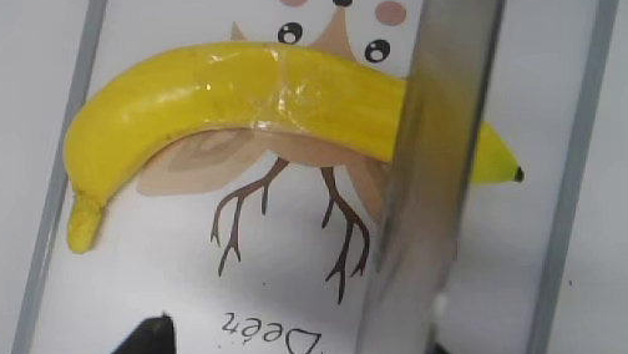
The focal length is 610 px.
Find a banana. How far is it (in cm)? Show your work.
Location: (182, 92)
Edges: (68, 169), (384, 73)
Span in pixels = √((384 − 68)² + (169 − 73)²) = 330 px
Physical span ≈ 13.0 cm
Depth = focal length × physical span / span in pixels = 610 × 13.0 / 330 = 24.0 cm
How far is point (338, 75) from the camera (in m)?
0.232
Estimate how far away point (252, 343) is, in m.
0.266
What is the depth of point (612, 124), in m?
0.264
